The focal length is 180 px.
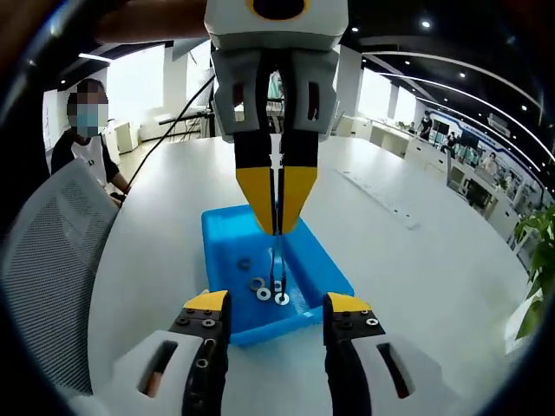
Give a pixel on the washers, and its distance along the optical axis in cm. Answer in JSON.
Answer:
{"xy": [264, 295], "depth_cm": 19.1}

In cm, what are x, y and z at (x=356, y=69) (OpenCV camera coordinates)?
(190.6, -348.0, 314.8)

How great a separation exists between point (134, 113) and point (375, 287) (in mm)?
5114

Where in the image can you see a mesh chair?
[52, 261]

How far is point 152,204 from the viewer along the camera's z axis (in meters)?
0.316

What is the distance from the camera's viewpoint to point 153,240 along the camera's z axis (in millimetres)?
239

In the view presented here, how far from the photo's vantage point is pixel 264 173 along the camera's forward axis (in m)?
0.106

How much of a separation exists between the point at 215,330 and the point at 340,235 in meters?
0.260

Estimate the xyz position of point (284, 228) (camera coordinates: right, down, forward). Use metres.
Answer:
(0.004, 0.011, 0.123)

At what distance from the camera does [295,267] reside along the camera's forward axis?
22.6 cm

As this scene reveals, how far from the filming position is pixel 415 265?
234 millimetres

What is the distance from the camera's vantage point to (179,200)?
0.334m

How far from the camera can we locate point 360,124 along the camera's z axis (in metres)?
2.909

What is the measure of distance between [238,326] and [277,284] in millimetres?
68

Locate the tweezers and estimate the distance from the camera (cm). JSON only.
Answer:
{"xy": [272, 279], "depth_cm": 20.7}

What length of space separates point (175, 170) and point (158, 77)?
451.9cm

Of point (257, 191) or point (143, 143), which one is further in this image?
point (143, 143)

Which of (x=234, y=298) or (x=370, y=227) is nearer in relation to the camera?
(x=234, y=298)

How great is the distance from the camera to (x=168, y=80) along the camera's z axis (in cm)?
284.2

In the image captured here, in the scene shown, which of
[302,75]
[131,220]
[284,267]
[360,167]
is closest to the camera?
[302,75]
